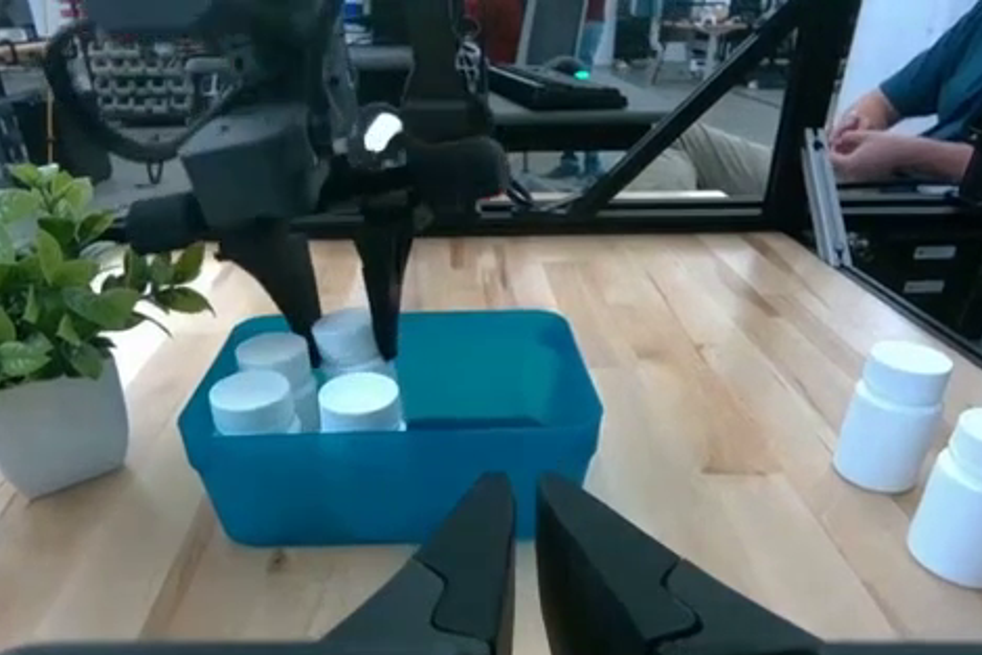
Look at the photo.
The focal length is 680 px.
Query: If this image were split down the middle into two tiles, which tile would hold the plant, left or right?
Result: left
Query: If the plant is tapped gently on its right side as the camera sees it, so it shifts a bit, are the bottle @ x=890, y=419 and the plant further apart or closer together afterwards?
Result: further apart
